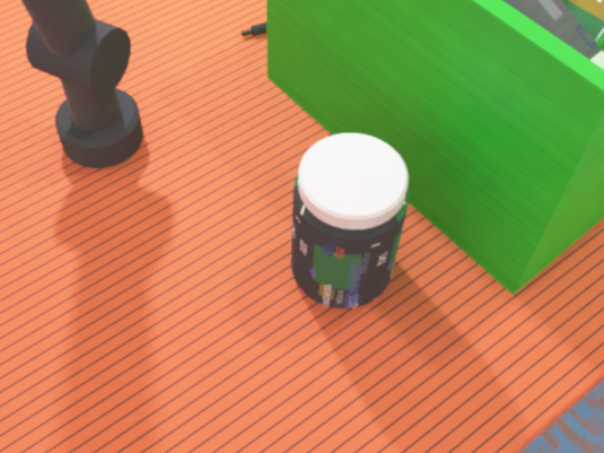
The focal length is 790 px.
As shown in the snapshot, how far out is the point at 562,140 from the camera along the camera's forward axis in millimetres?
481

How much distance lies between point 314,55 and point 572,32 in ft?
0.66

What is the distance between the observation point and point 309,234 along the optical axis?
0.54 m

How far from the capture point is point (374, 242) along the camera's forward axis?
527mm

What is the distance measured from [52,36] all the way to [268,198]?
21.1cm

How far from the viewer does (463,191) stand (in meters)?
0.59

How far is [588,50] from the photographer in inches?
22.81

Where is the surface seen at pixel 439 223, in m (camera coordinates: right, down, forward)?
(0.111, -0.003, 0.641)

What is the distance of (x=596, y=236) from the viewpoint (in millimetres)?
647

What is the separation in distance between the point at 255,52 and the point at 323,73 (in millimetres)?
125

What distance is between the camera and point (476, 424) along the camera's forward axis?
55.6 cm

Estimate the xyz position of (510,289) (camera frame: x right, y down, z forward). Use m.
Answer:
(0.160, 0.048, 0.613)

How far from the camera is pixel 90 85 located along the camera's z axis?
58.4 centimetres

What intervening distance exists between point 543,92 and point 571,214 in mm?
127

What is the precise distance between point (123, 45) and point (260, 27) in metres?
0.19

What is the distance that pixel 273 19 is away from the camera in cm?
67.1

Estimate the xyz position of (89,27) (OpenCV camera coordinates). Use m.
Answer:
(-0.153, -0.143, 0.568)
